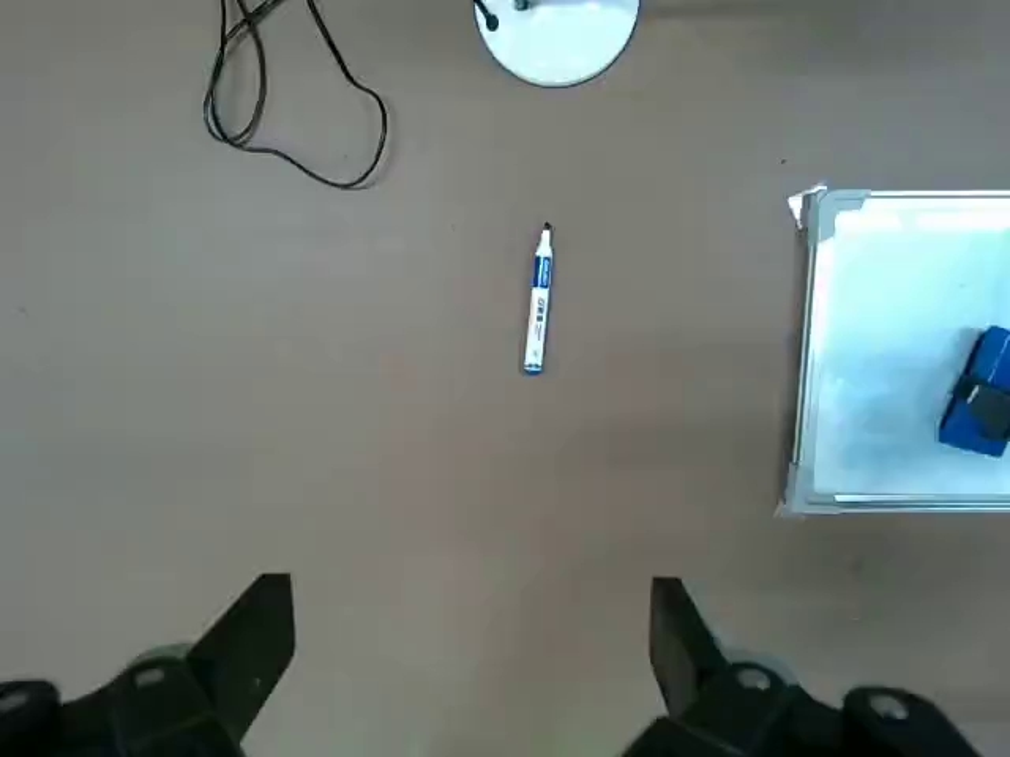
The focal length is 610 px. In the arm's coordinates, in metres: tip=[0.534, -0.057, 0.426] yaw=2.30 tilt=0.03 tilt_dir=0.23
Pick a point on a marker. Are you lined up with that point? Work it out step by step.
Marker: pixel (545, 256)
Where the gripper would land: (513, 372)
Gap right in the image: about 0.030 m
Gap up in the image: about 0.106 m
Image right, in the arm's axes = (cos(yaw), sin(yaw)) = (cos(2.30), sin(2.30)) = (-0.666, 0.746)
Image up, in the arm's axes = (-sin(yaw), cos(yaw)) = (-0.746, -0.666)
Move = gap right * image right + gap up * image up = 0.030 * (-0.666, 0.746) + 0.106 * (-0.746, -0.666) = (-0.099, -0.048) m
New position = tip + move = (0.534, -0.057) + (-0.099, -0.048) = (0.435, -0.105) m
Distance to move = sqrt((-0.099)^2 + (-0.048)^2) = 0.110 m
Lined up (within 0.02 m)? 0.110 >= 0.02, so no
